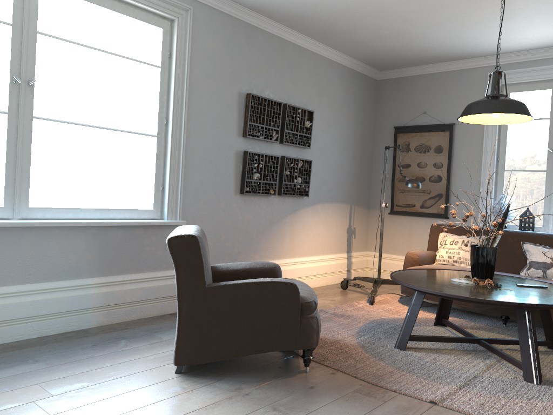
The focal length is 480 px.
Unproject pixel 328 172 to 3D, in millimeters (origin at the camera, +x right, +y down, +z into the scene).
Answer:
(617, -376, 5673)

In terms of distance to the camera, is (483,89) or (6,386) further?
(483,89)

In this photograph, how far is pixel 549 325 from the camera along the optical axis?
11.6 feet

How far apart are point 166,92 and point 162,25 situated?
1.74ft

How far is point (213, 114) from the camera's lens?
169 inches

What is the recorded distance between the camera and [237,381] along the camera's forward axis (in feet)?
8.63

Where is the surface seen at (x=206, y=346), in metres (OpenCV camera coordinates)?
(-0.39, 0.79, 2.67)

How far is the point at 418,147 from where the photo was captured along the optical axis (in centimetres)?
595

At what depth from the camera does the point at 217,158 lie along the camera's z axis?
4.35m

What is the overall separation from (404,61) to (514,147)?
5.33 feet

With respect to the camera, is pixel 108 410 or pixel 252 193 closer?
pixel 108 410

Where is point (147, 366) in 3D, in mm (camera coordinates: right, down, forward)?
(-747, 940, 2777)

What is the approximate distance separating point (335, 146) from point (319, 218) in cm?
90

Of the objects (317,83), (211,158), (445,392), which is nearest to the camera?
(445,392)

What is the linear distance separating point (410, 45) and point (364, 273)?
114 inches

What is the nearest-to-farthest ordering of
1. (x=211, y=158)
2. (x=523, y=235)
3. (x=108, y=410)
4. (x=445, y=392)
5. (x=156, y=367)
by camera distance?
1. (x=108, y=410)
2. (x=445, y=392)
3. (x=156, y=367)
4. (x=211, y=158)
5. (x=523, y=235)

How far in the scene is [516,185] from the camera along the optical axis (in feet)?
17.3

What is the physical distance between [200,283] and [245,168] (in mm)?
2039

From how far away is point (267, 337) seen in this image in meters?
2.72

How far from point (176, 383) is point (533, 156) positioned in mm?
4476

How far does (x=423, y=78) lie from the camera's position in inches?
235

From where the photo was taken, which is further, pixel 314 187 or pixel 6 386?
pixel 314 187

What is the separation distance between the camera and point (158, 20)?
385cm
